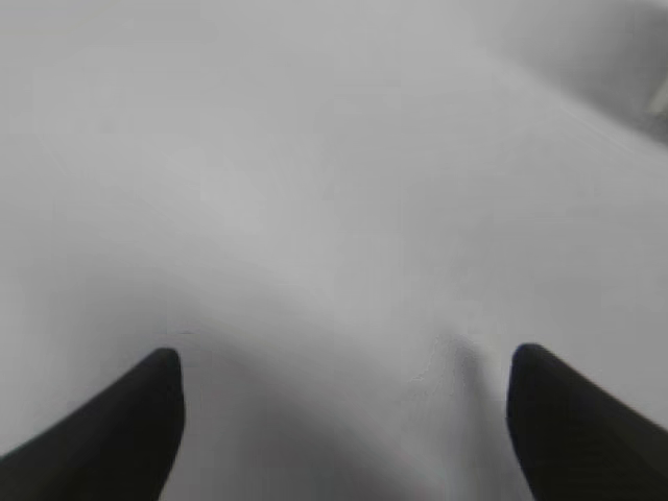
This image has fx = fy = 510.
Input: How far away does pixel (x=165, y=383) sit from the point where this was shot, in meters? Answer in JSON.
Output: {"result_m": 0.107}
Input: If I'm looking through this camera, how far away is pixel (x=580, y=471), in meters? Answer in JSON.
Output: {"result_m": 0.089}
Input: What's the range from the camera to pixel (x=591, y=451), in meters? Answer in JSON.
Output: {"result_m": 0.085}
